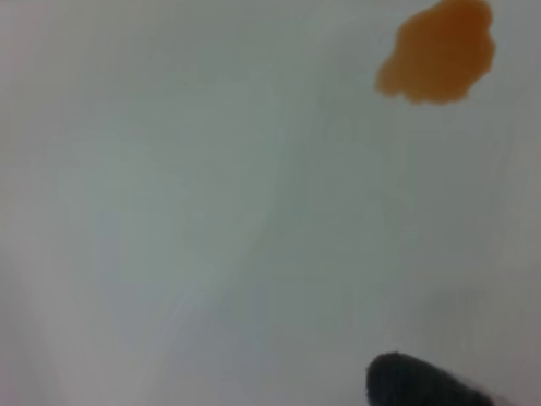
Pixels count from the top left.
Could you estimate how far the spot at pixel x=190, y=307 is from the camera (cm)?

25.0 cm

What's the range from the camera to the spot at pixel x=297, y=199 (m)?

0.254 m

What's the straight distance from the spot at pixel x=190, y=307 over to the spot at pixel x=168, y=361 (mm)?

21 mm

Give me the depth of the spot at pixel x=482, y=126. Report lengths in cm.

24.5 cm

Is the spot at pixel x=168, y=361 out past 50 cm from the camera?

no

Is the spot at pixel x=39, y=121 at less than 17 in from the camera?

yes

